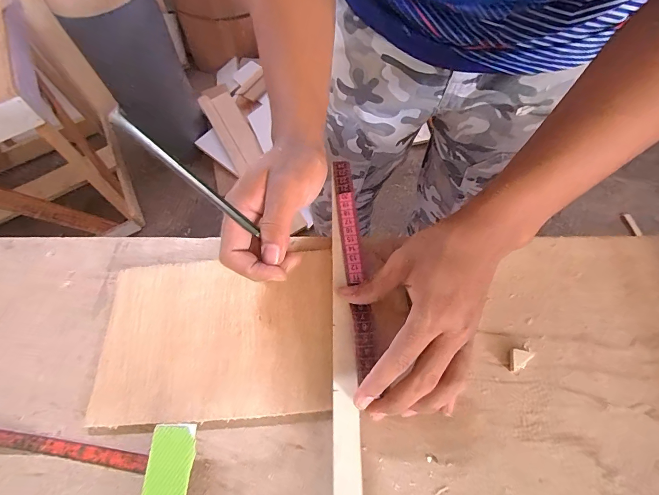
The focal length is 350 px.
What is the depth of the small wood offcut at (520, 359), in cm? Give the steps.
Opposite edges: (510, 355), (534, 355)
Physical span ≈ 2.1 cm
Span in the image = 534 - 510 = 24 px
Distance = focal length · physical span / span in the image = 350 · 2.1 / 24 = 30.6 cm
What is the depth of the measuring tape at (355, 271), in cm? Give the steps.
Opposite edges: (336, 160), (366, 374)
Physical span ≈ 20.5 cm
Span in the image = √((366 - 336)² + (374 - 160)²) = 216 px
Distance = focal length · physical span / span in the image = 350 · 20.5 / 216 = 33.2 cm
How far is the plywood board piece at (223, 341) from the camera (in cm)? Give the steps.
Opposite edges: (99, 355), (332, 336)
Physical span ≈ 21.4 cm
Span in the image = √((332 - 99)² + (355 - 336)²) = 234 px
Distance = focal length · physical span / span in the image = 350 · 21.4 / 234 = 32.0 cm
